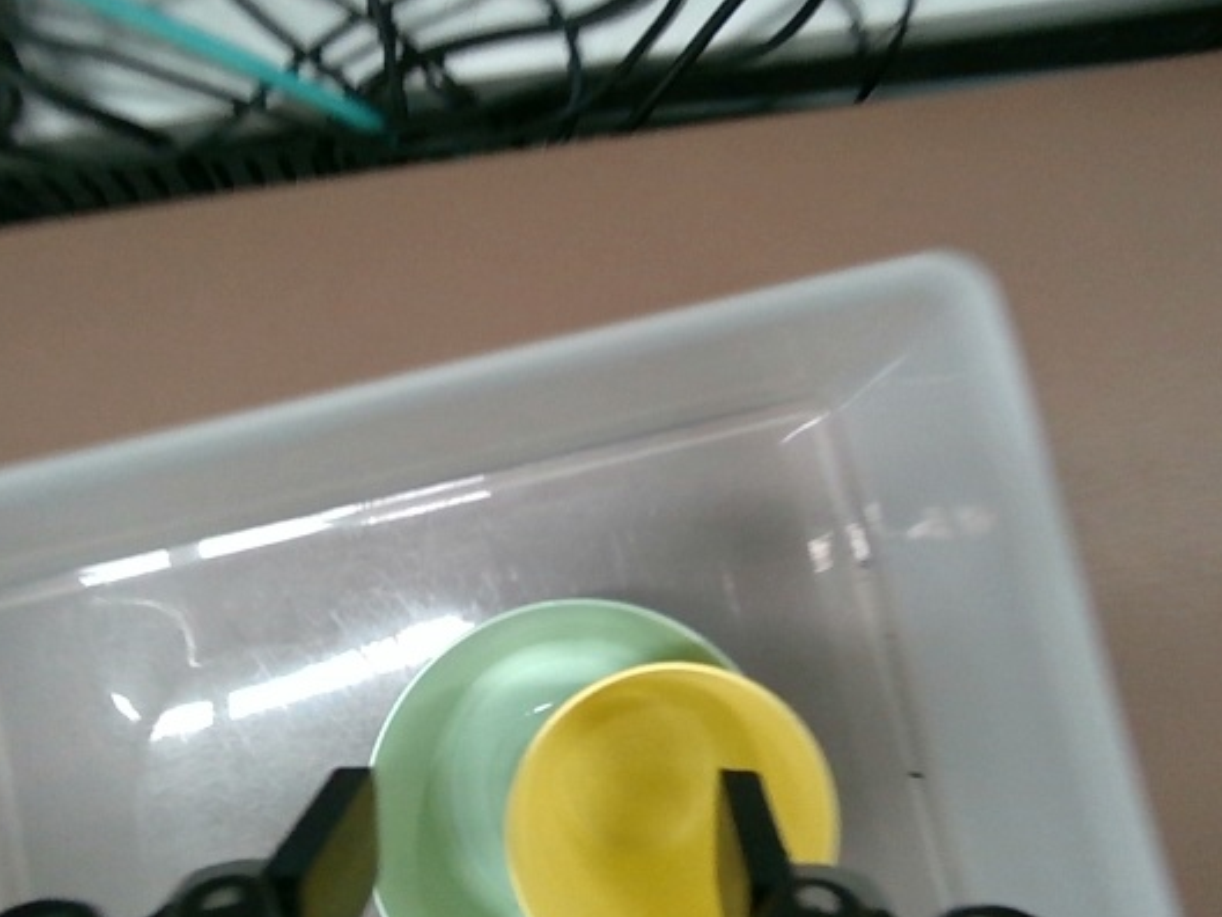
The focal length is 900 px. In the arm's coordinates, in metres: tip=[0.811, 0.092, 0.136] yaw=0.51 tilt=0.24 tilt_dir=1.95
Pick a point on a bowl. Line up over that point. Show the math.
Bowl: at (447, 744)
Going straight down, the gripper lands at: (553, 785)
Error right in the picture ≈ -0.036 m
Error up in the picture ≈ 0.006 m
Picture right, in the arm's axes = (cos(yaw), sin(yaw)) = (cos(0.51), sin(0.51)) = (0.873, 0.488)
Picture up, in the arm's axes = (-sin(yaw), cos(yaw)) = (-0.488, 0.873)
Move = error right × picture right + error up × picture up = -0.036 × (0.873, 0.488) + 0.006 × (-0.488, 0.873) = (-0.034, -0.012) m
Goal = tip + move = (0.811, 0.092) + (-0.034, -0.012) = (0.777, 0.080) m
Distance to move = √((-0.034)² + (-0.012)²) = 0.036 m
Lined up to begin with (within 0.02 m)? 0.036 ≥ 0.02, so no
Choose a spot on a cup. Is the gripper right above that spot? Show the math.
Cup: at (642, 797)
Going straight down, the gripper lands at: (553, 785)
Error right in the picture ≈ 0.026 m
Error up in the picture ≈ -0.007 m
Picture right, in the arm's axes = (cos(yaw), sin(yaw)) = (cos(0.51), sin(0.51)) = (0.873, 0.488)
Picture up, in the arm's axes = (-sin(yaw), cos(yaw)) = (-0.488, 0.873)
Move = error right × picture right + error up × picture up = 0.026 × (0.873, 0.488) + (-0.007) × (-0.488, 0.873) = (0.026, 0.007) m
Goal = tip + move = (0.811, 0.092) + (0.026, 0.007) = (0.837, 0.099) m
Distance to move = √(0.026² + 0.007²) = 0.027 m
Lined up (within 0.02 m)? 0.027 ≥ 0.02, so no
